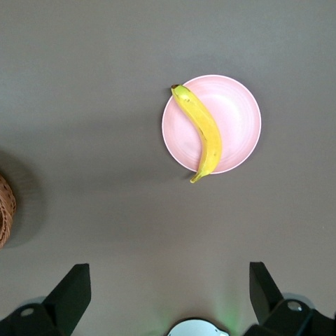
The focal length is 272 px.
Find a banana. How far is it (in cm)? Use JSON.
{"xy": [201, 130], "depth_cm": 52.1}
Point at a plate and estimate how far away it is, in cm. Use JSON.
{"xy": [238, 115], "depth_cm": 54.8}
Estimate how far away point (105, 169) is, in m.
0.587
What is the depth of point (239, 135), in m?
0.560
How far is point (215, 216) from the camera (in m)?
0.628
